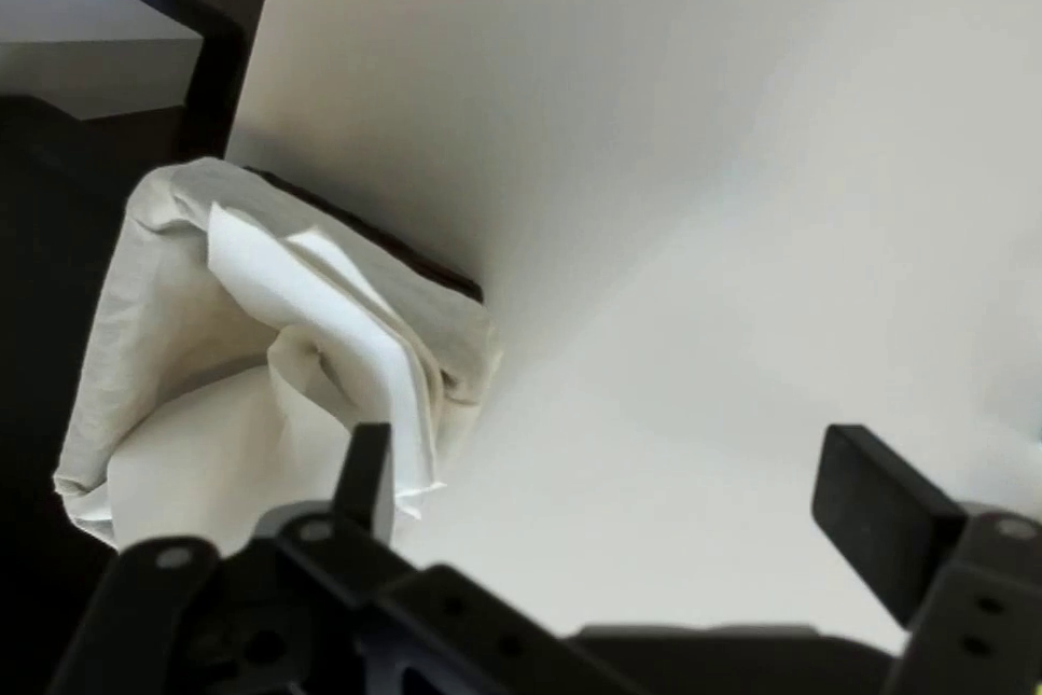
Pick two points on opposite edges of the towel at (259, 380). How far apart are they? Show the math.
Physical span ≈ 15.0 cm
Edges: (91, 330), (462, 441)
Span in the image = √((462 - 91)² + (441 - 330)²) = 387 px
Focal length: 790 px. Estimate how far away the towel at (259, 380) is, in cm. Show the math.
Depth = focal length · physical span / span in the image = 790 · 15.0 / 387 = 30.6 cm
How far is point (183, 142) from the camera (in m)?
1.006
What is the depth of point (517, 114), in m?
0.319
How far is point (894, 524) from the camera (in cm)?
13.2
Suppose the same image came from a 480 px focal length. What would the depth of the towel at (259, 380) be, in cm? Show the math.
Depth = focal length · physical span / span in the image = 480 · 15.0 / 387 = 18.6 cm
